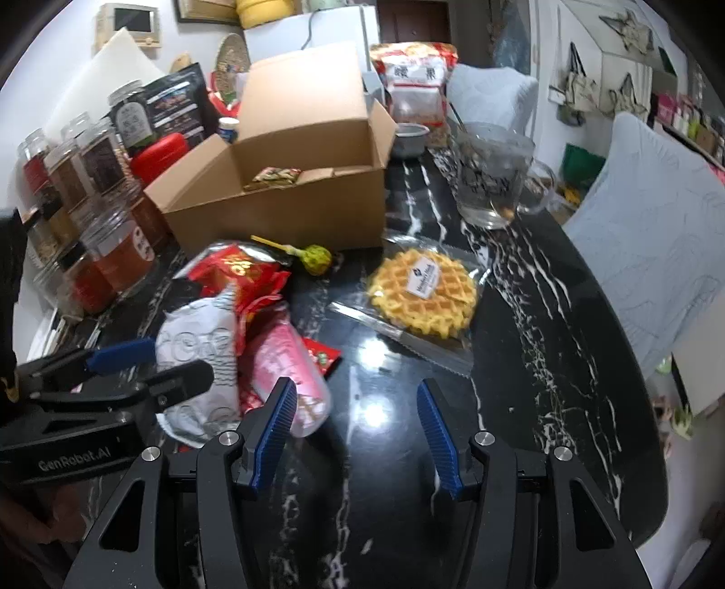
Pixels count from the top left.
camera to point (279, 482) distance pls
Answer in cm. Round it. -> 15
Locate a wrapped waffle with one point. Write N/A for anything that's not in the picture. -> (424, 295)
how far between the open cardboard box at (281, 213) and point (138, 311)
Answer in cm. Round it. Write N/A for anything that's not in the picture. -> 22
Find a pink packet and give the pixel. Write N/A for anything that's not in the picture. -> (290, 363)
farther from camera: point (141, 240) than point (379, 520)? True or false? -> true
At which pixel can you see the green lollipop, and how far away, in cm? Write N/A for anything that's not in the picture. -> (315, 258), 25 cm
